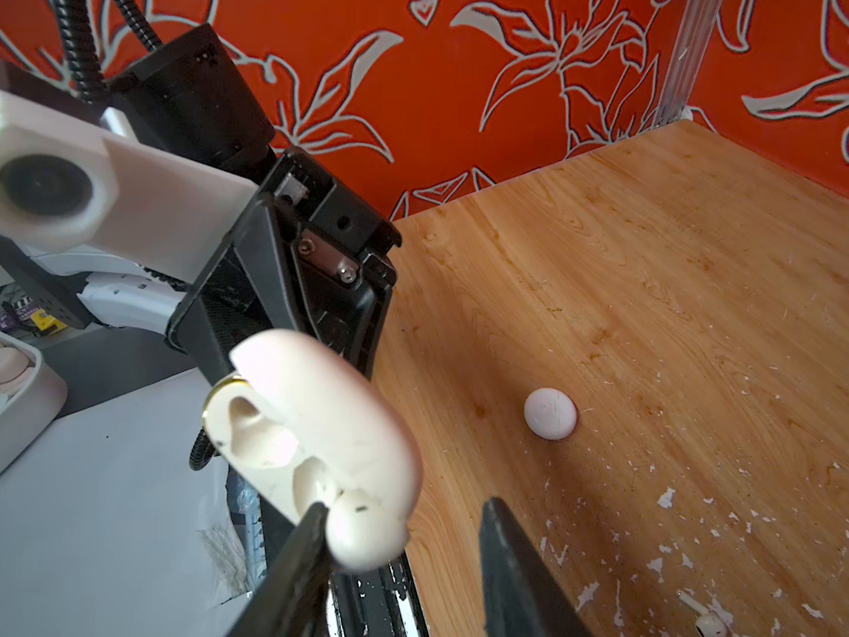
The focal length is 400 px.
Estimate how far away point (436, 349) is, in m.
0.487
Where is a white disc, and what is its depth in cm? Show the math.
Location: (548, 409)
Edges: (532, 431), (567, 396)
Size in pixels = √((567 - 532)² + (431 - 396)²) = 49 px
Physical size ≈ 4.8 cm
Depth = focal length × physical size / size in pixels = 400 × 4.8 / 49 = 39.2 cm
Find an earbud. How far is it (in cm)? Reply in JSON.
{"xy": [711, 626], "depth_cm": 28.9}
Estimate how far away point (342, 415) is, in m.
0.087
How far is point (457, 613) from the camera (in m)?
0.317
